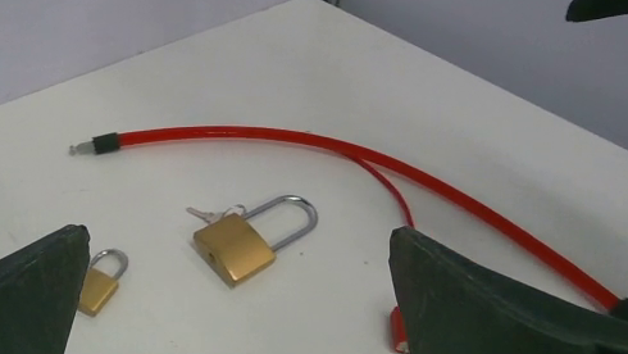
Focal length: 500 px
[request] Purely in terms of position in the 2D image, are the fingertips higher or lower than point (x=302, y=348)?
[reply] higher
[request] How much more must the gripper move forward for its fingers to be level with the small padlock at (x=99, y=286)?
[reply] 9.9cm
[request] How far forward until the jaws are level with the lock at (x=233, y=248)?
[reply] 13.6cm
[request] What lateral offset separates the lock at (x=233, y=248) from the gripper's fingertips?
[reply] left 0.9cm
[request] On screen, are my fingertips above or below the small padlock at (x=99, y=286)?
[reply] above
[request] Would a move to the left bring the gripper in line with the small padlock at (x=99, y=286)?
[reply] yes
